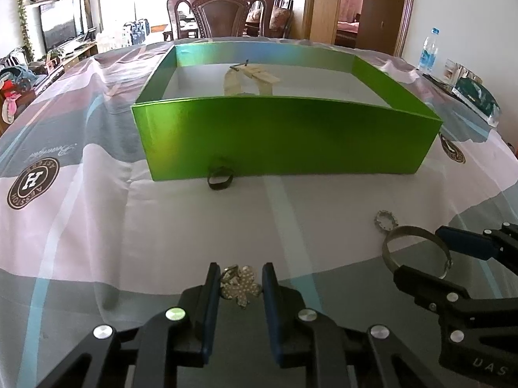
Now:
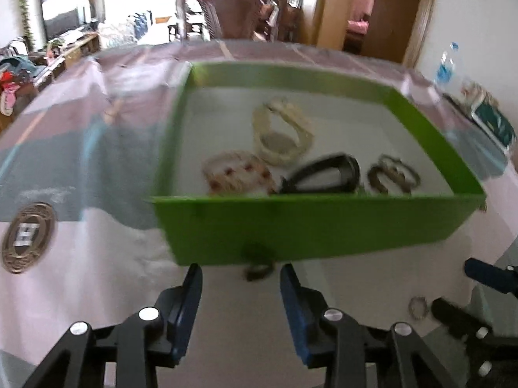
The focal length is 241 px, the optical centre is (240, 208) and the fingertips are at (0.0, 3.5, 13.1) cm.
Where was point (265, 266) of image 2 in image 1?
[228, 178]
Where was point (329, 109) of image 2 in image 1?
[297, 77]
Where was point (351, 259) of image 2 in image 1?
[311, 179]
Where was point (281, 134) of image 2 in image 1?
[249, 93]
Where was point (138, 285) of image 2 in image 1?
[121, 193]
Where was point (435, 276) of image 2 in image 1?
[402, 199]
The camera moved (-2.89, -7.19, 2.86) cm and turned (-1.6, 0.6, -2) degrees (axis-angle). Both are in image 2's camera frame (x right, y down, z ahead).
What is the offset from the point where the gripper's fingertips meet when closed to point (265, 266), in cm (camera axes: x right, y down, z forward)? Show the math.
In image 1: (228, 178)
Lens distortion: small
Without the rotation = (228, 178) rotated by (1.6, -0.6, 2) degrees = (227, 171)
Disparity in y = 171 - 266 = -95 px
Pixels from centre = 171 - 208 = -37 px
Depth = (focal length * move down - pixels from centre * move ahead) / disparity = (241 * (-7.19) - (-37) * 2.86) / (-95) = (-1732.79 - (-105.82)) / (-95) = -1626.97 / (-95) = 17.1 cm
Right of the camera = (x - centre x) * depth / focal length = (265 - 240) * 17.1 / 241 = 1.8 cm
Down from the camera = (y - centre y) * depth / focal length = (266 - 208) * 17.1 / 241 = 4.1 cm
From the fingertips = (right, down, depth) - fingertips = (1.8, 4.1, 17.1) - (0.0, 3.5, 13.1) = (1.8, 0.6, 4.0) cm
Between the fingers? no
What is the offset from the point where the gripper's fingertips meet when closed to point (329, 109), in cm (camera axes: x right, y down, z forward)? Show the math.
In image 1: (297, 77)
Lens distortion: too large to triangulate
Depth: about 28.7 cm
Right of the camera: about 11.9 cm
Down from the camera: about -13.2 cm
From the fingertips = (right, down, depth) - fingertips = (11.9, -13.2, 28.7) - (0.0, 3.5, 13.1) = (11.9, -16.7, 15.6) cm
Between the fingers? no
